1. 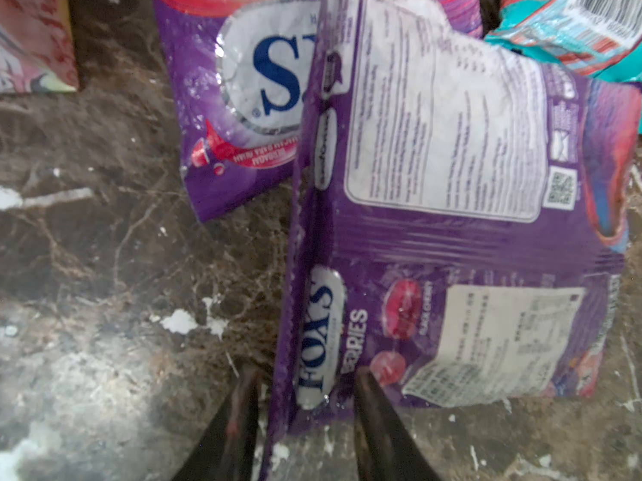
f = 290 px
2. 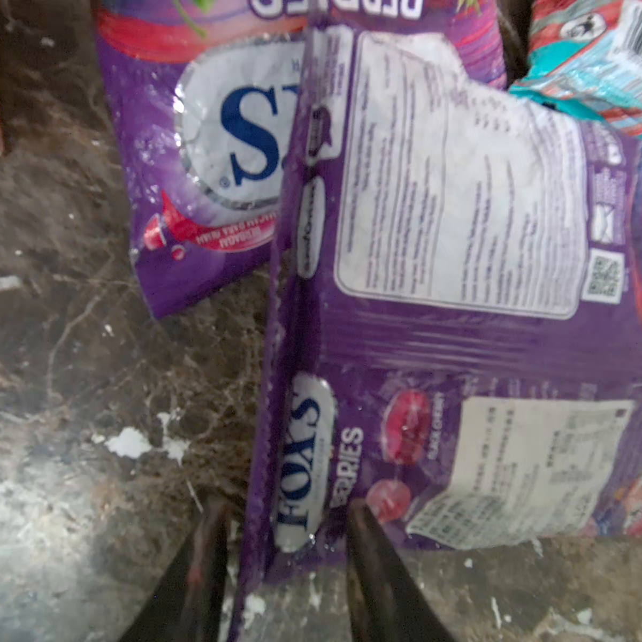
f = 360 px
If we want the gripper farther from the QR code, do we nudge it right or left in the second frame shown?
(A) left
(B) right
(A)
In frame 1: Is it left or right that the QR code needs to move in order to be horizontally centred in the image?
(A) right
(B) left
(B)
